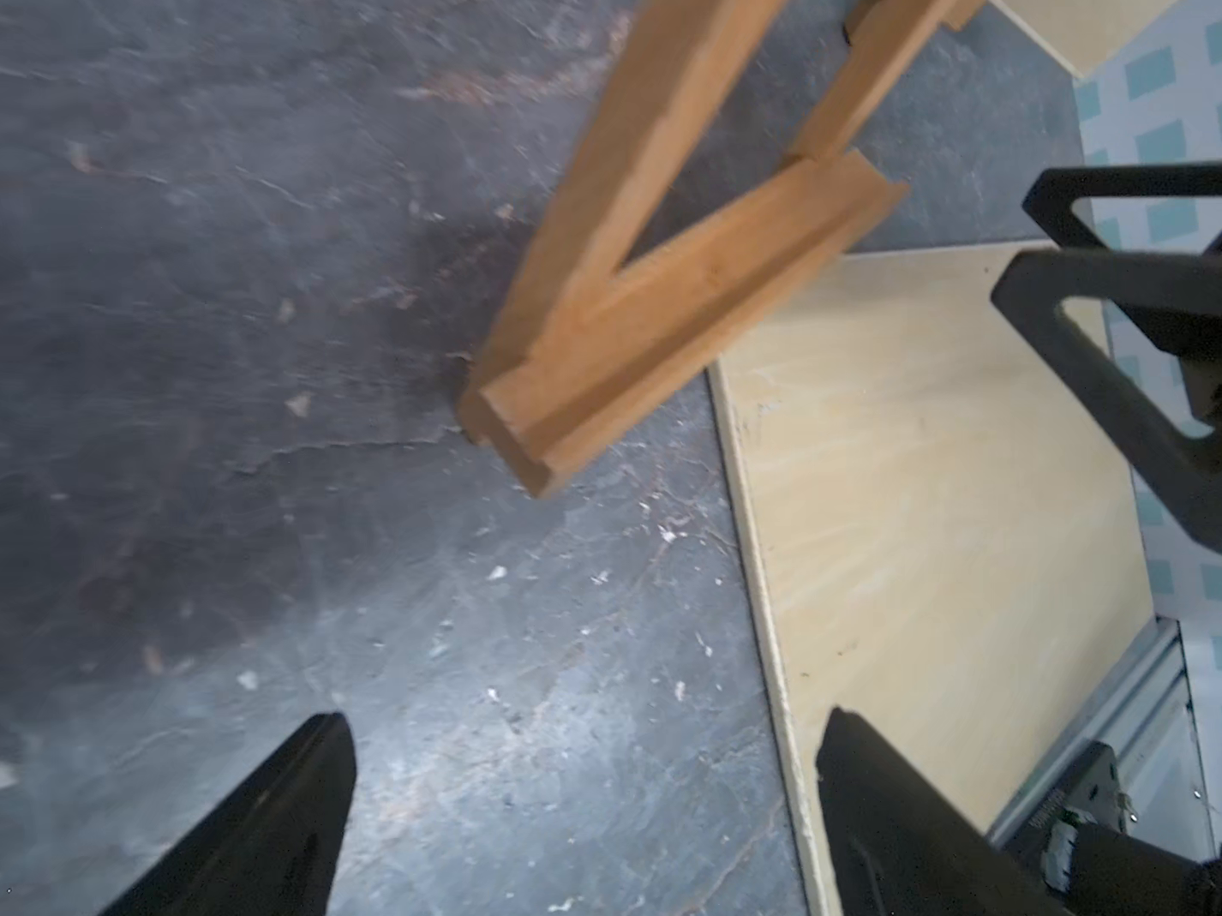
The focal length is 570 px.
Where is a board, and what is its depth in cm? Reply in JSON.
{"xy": [940, 539], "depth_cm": 30.9}
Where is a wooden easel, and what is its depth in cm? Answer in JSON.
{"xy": [608, 332], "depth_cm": 15.3}
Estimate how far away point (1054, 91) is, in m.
0.472
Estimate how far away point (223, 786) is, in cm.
14.0
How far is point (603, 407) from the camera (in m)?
0.141
